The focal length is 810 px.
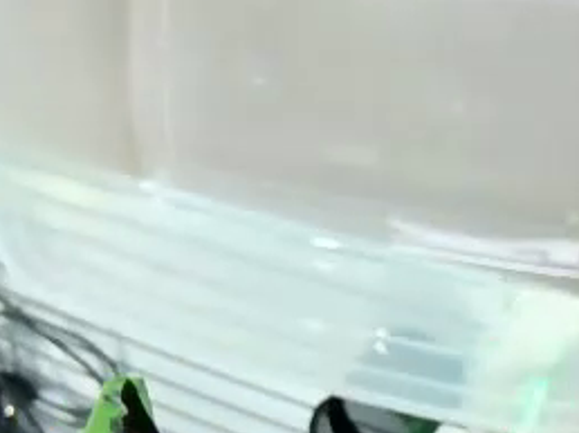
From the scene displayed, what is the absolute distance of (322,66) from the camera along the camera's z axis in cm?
40.6

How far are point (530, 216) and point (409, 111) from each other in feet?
0.255

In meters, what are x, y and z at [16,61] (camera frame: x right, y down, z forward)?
(-0.139, -0.077, 0.396)

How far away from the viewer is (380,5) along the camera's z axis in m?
0.381

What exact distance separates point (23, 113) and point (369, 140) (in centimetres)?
17.9

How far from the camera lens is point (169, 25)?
44.3cm

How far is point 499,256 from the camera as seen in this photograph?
0.395 meters

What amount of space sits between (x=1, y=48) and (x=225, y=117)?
127mm

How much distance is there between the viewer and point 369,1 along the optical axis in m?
0.383

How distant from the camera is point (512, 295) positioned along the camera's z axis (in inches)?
15.57

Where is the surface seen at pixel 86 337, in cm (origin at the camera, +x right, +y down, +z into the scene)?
(-19.8, 11.7, 77.3)

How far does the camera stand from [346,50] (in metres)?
0.397

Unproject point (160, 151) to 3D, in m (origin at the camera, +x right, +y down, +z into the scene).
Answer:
(-0.076, -0.038, 0.475)

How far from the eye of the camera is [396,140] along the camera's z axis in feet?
1.314

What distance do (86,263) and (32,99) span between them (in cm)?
9.2

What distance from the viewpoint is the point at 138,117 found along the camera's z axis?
0.475 meters
